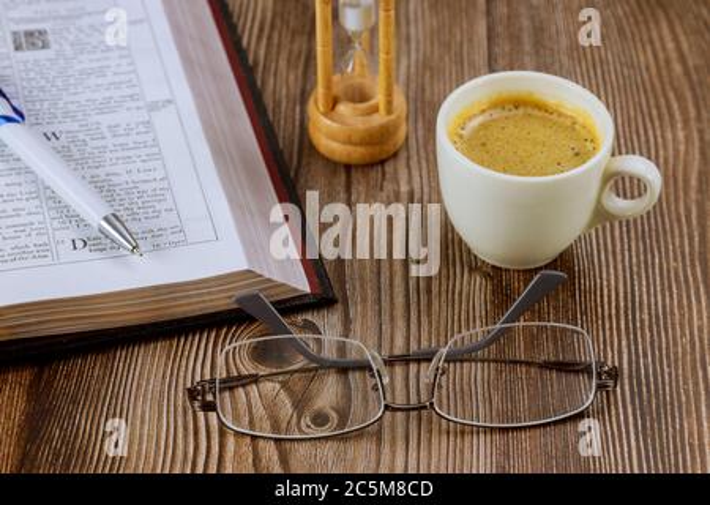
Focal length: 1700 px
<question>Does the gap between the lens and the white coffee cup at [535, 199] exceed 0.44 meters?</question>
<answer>yes</answer>
